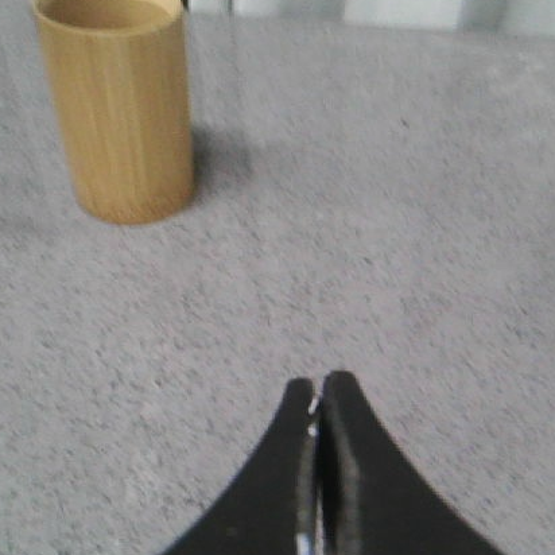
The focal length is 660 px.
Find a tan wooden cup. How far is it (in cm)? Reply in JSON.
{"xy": [112, 38], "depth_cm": 34.3}
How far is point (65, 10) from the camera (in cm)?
38.9
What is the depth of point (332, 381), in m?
0.11
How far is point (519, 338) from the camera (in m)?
0.38
